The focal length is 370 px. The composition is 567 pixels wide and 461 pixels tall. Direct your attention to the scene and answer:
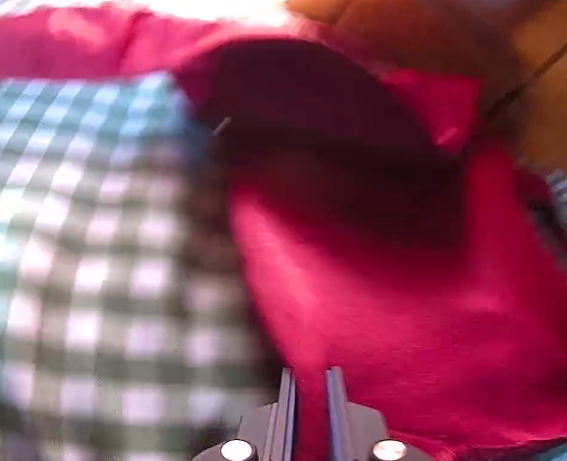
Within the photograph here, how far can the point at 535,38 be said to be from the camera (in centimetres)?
50.4

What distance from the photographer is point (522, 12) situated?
46.7cm

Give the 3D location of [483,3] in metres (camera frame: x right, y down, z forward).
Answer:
(0.321, -0.401, 0.472)

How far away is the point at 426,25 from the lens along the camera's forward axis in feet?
1.722

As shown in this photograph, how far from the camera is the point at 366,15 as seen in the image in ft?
1.710

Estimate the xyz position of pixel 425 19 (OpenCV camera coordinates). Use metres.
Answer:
(0.226, -0.364, 0.515)

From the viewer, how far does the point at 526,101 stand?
0.624m

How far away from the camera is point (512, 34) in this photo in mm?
509

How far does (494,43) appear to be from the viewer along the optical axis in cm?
53.3

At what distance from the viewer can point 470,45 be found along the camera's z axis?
544 millimetres

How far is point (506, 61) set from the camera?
559 millimetres
